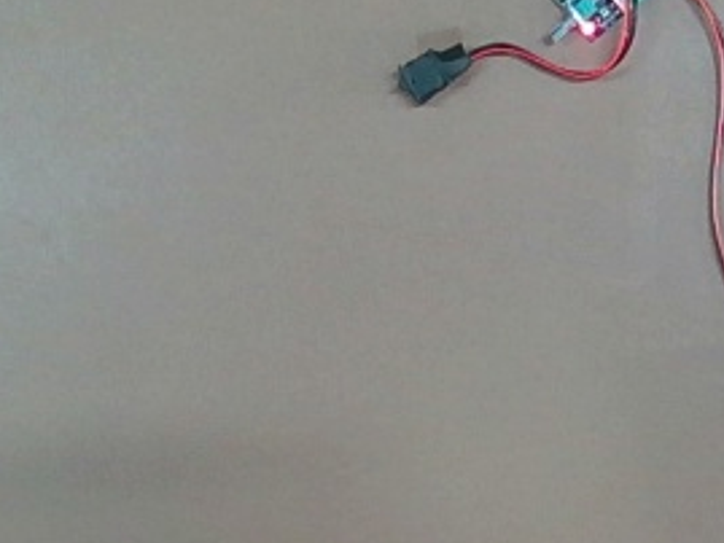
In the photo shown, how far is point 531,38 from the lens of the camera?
1.863 ft

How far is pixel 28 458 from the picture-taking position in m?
0.61

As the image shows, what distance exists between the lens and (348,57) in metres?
0.58

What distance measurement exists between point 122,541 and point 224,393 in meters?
0.11

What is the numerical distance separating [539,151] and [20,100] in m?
0.28

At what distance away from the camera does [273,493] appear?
59.5cm

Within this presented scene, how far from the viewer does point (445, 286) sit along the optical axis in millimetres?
578

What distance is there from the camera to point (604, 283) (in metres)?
0.57

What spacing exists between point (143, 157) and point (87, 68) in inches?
2.12

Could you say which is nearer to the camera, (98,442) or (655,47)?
(655,47)

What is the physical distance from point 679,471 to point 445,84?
0.25 meters

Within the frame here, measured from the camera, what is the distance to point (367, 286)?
23.00 inches

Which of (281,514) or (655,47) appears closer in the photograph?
(655,47)

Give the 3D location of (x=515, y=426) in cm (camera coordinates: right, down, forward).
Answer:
(8.6, 8.6, 57.6)

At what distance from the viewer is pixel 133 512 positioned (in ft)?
1.99

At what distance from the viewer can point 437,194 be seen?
577mm

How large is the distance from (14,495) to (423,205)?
0.938ft

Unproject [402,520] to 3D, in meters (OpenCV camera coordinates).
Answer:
(0.023, 0.142, 0.586)

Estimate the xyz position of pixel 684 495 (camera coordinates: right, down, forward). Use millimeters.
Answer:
(182, 126, 564)
